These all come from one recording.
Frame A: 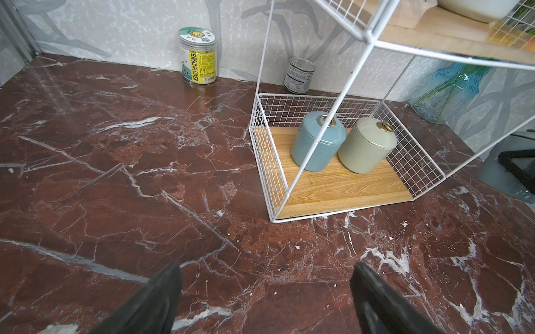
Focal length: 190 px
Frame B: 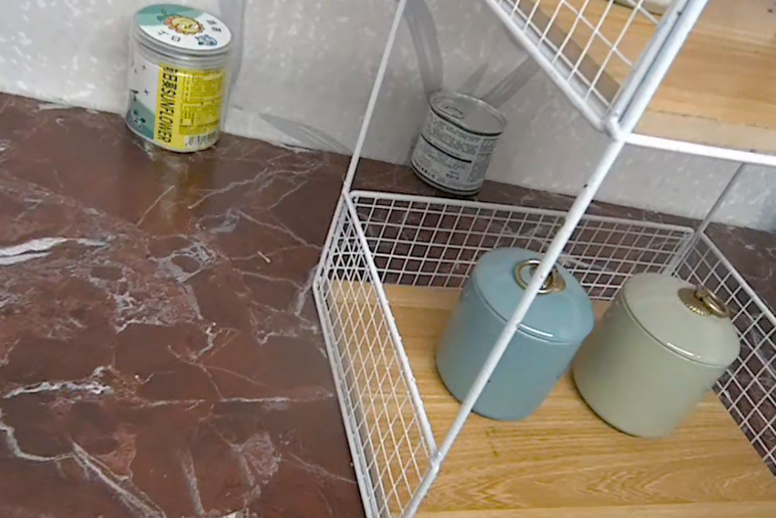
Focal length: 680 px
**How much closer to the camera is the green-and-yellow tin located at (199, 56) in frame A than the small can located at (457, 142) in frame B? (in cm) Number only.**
20.6

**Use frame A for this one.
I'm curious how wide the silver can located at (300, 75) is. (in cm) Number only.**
6.6

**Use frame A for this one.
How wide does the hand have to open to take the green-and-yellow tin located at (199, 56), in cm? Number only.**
7.9

